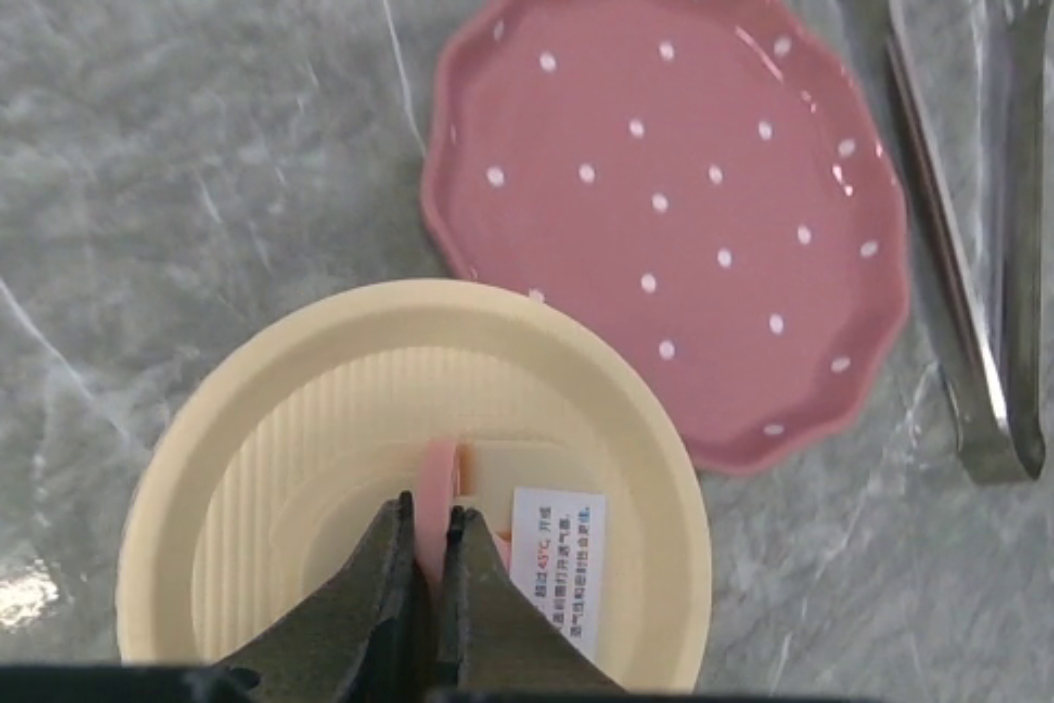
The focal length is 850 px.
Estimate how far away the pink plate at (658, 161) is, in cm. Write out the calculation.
Physical span: about 19.1 cm
Edges: (471, 22), (886, 348)
Span in pixels = sqrt((886 - 471)^2 + (348 - 22)^2) = 528 px
Depth = focal length * physical span / span in pixels = 850 * 19.1 / 528 = 30.7 cm
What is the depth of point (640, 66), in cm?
31.7
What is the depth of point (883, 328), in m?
0.320
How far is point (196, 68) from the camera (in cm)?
27.0
